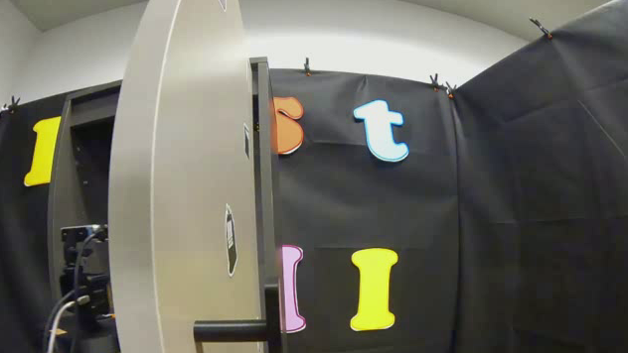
1. I need the depth offset of the point at (283, 22) relative to the point at (372, 201), please. Give it in cm.
21.9
2. The point at (330, 188) — depth (cm)?
97.1
3. Distance of the point at (447, 312) from the lens (cm)?
91.7
